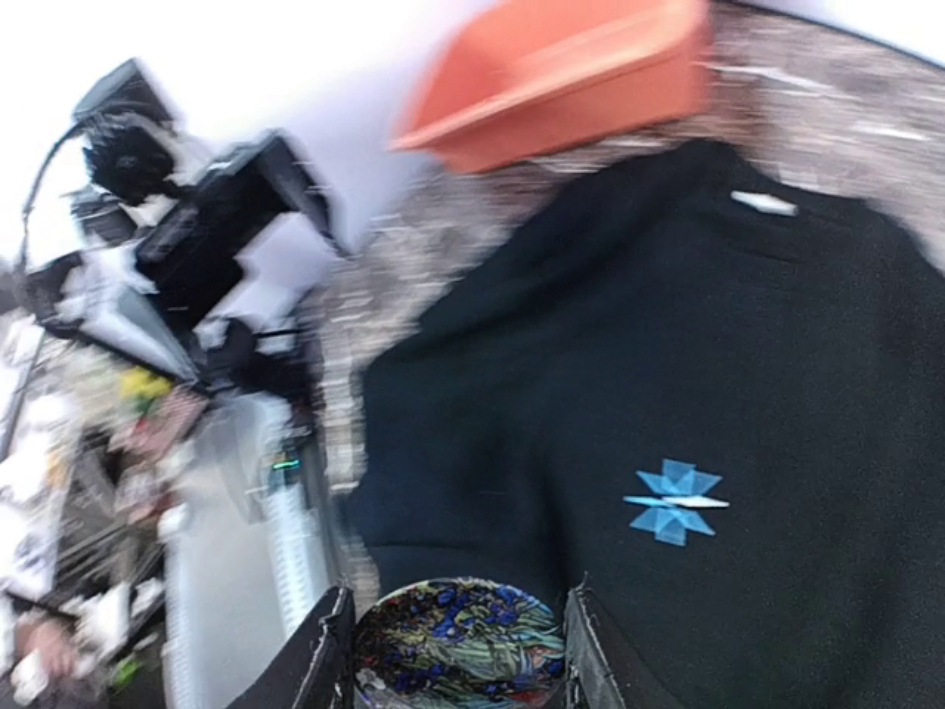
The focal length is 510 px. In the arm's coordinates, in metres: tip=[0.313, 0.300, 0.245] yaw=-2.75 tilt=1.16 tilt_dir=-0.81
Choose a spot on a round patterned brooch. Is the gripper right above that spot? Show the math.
Round patterned brooch: at (461, 638)
Spot straight below the gripper: (460, 612)
Gap right in the image ≈ 0.003 m
Gap up in the image ≈ -0.006 m
Image right, in the arm's axes = (cos(yaw), sin(yaw)) = (cos(-2.75), sin(-2.75)) = (-0.924, -0.382)
Image up, in the arm's axes = (-sin(yaw), cos(yaw)) = (0.382, -0.924)
Move = gap right × image right + gap up × image up = 0.003 × (-0.924, -0.382) + (-0.006) × (0.382, -0.924) = (-0.005, 0.004) m
Goal = tip + move = (0.313, 0.300) + (-0.005, 0.004) = (0.308, 0.304) m
Length of the move = √((-0.005)² + 0.004²) = 0.006 m
Lined up (within 0.02 m)? 0.006 < 0.02, so yes
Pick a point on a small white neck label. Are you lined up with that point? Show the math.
Small white neck label: at (764, 204)
Spot straight below the gripper: (460, 612)
Gap right in the image ≈ 0.111 m
Gap up in the image ≈ 0.264 m
Image right, in the arm's axes = (cos(yaw), sin(yaw)) = (cos(-2.75), sin(-2.75)) = (-0.924, -0.382)
Image up, in the arm's axes = (-sin(yaw), cos(yaw)) = (0.382, -0.924)
Move = gap right × image right + gap up × image up = 0.111 × (-0.924, -0.382) + 0.264 × (0.382, -0.924) = (-0.002, -0.286) m
Goal = tip + move = (0.313, 0.300) + (-0.002, -0.286) = (0.311, 0.014) m
Length of the move = √((-0.002)² + (-0.286)²) = 0.286 m
Lined up (within 0.02 m)? 0.286 ≥ 0.02, so no
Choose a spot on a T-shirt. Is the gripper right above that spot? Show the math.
T-shirt: at (620, 355)
Spot straight below the gripper: (460, 612)
Gap right in the image ≈ -0.034 m (as if seen from straight overhead; perspective puts the point's pixel right of the landing spot)
Gap up in the image ≈ 0.192 m
Image right, in the arm's axes = (cos(yaw), sin(yaw)) = (cos(-2.75), sin(-2.75)) = (-0.924, -0.382)
Image up, in the arm's axes = (-sin(yaw), cos(yaw)) = (0.382, -0.924)
Move = gap right × image right + gap up × image up = -0.034 × (-0.924, -0.382) + 0.192 × (0.382, -0.924) = (0.105, -0.164) m
Goal = tip + move = (0.313, 0.300) + (0.105, -0.164) = (0.418, 0.136) m
Length of the move = √(0.105² + (-0.164)²) = 0.195 m
Lined up (within 0.02 m)? 0.195 ≥ 0.02, so no
